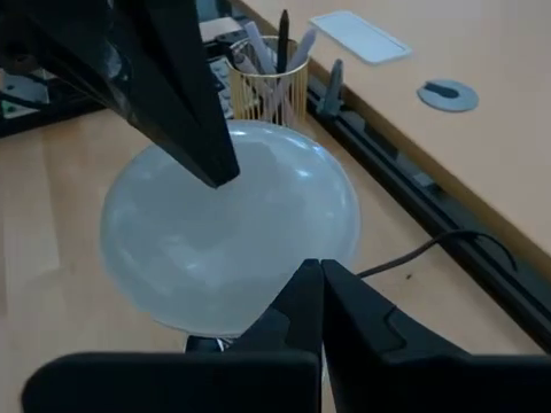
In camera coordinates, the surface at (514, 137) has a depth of 41.7 centimetres.
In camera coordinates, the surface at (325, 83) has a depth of 51.0 centimetres.
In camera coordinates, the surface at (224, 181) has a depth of 13.5 centimetres.
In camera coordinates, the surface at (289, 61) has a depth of 35.5 centimetres.
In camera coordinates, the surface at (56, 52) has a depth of 10.7 centimetres.
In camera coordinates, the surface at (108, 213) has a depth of 14.7 centimetres.
